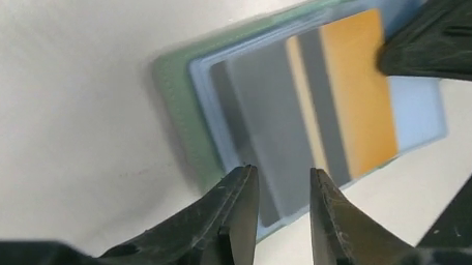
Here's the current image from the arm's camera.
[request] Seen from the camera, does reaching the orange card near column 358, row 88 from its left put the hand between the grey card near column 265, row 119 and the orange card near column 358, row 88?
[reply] yes
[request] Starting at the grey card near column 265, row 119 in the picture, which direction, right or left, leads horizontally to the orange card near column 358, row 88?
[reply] right
